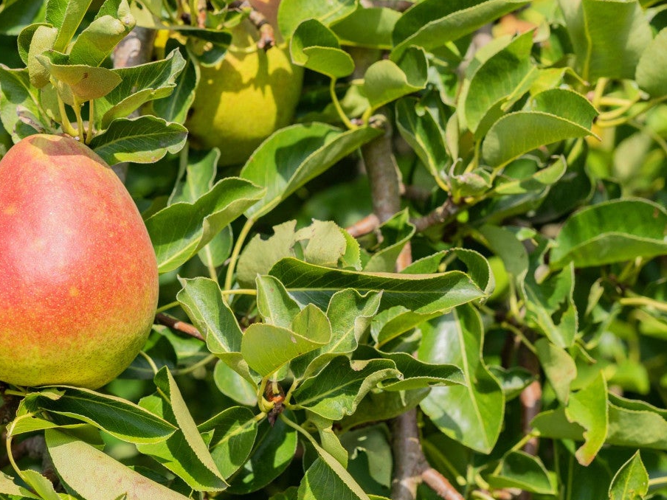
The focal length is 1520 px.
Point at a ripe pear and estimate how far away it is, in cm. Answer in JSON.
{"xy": [52, 271], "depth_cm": 49.3}
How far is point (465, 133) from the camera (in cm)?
60.8
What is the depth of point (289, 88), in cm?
64.6
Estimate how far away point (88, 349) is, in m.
0.501
